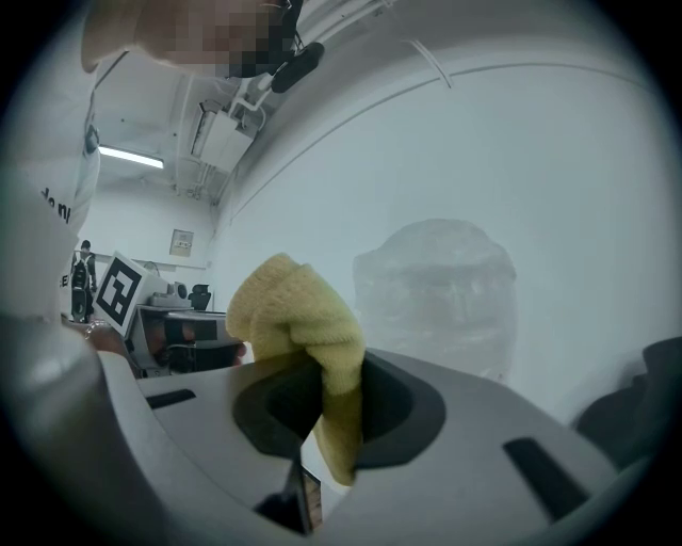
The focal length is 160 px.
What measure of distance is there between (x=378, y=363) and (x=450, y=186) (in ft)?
1.605

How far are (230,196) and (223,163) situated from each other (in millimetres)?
584

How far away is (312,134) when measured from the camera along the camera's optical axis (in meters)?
0.828

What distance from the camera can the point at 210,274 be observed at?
258.3 cm

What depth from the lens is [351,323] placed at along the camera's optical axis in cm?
8.8

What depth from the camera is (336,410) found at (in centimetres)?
8.6

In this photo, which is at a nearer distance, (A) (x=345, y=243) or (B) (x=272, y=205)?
(A) (x=345, y=243)

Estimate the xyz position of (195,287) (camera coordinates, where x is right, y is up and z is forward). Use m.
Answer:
(-2.217, -0.262, 1.923)

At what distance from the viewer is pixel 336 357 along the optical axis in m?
0.083

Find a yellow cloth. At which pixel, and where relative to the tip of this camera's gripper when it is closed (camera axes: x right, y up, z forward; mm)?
(298,315), offset (-16, 30, -26)

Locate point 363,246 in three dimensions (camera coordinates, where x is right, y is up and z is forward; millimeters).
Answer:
(68, 77, 531)

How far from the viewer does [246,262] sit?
4.050ft

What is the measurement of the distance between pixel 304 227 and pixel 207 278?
3189 millimetres

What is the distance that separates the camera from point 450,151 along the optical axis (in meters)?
0.367

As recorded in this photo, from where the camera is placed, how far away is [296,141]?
0.941 meters

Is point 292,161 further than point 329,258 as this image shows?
Yes

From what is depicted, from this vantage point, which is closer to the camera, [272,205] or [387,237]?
[387,237]

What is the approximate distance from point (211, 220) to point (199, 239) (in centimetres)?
45.8
